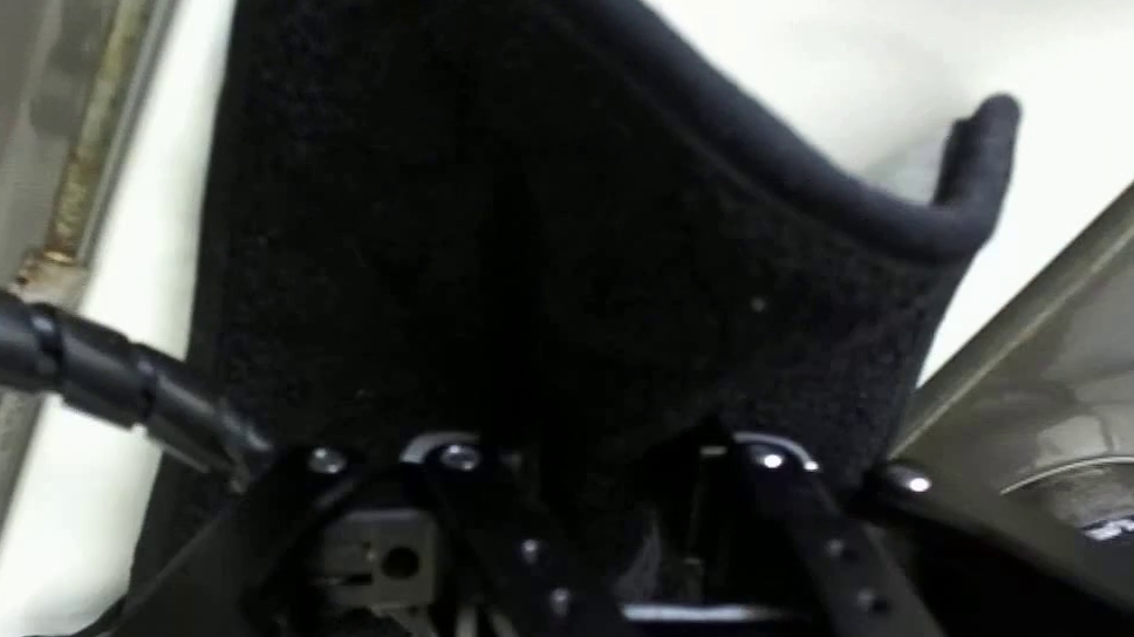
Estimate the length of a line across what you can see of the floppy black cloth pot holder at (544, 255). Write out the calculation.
Physical span ≈ 12.1 cm
Edges: (216, 123), (912, 383)
Apparent span = √((912 − 216)² + (383 − 123)²) = 743 px
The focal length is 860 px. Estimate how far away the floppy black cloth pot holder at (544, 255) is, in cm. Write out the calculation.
Distance = focal length × physical span ÷ apparent span = 860 × 12.1 ÷ 743 = 14.0 cm
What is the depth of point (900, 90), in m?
0.143
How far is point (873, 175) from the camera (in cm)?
15.3
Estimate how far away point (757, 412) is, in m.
0.146
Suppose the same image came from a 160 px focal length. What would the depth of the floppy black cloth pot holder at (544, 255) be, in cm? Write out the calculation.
Distance = focal length × physical span ÷ apparent span = 160 × 12.1 ÷ 743 = 2.6 cm
